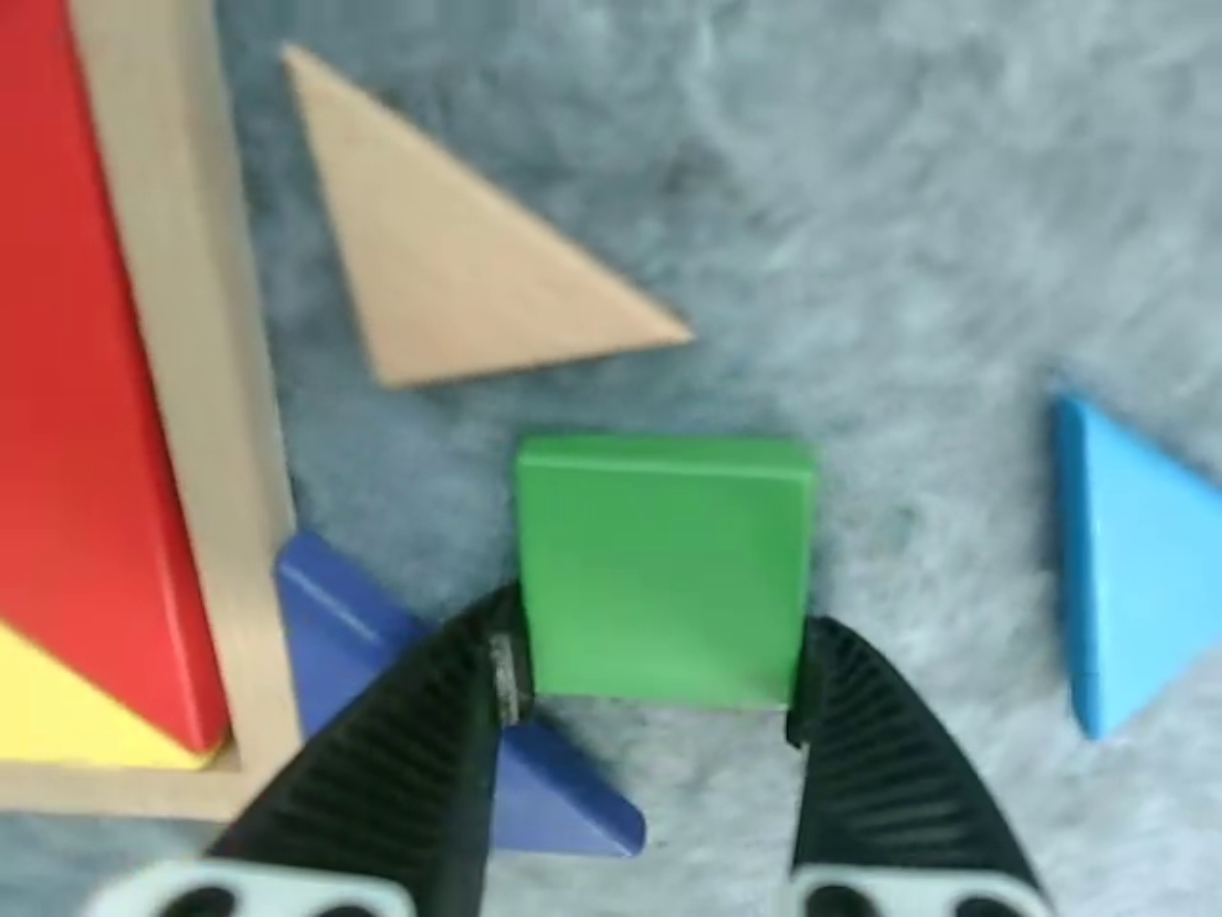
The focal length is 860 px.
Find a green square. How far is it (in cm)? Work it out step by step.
Position in the image: (663, 570)
Edge pixels: (519, 568), (809, 575)
Size in pixels = sqrt((809 - 519)**2 + (575 - 568)**2) = 290 px
Actual size ~ 3.5 cm
Distance = focal length * actual size / size in pixels = 860 * 3.5 / 290 = 10.4 cm
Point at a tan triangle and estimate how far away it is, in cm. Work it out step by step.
Position in the image: (449, 277)
Edge pixels: (369, 358), (494, 184)
Size in pixels = sqrt((494 - 369)**2 + (358 - 184)**2) = 214 px
Actual size ~ 2.3 cm
Distance = focal length * actual size / size in pixels = 860 * 2.3 / 214 = 9.2 cm
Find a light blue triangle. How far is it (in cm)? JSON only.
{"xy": [1131, 562], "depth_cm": 10.2}
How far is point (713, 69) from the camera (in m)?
0.09
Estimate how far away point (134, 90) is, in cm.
8.2
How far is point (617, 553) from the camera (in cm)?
10.2
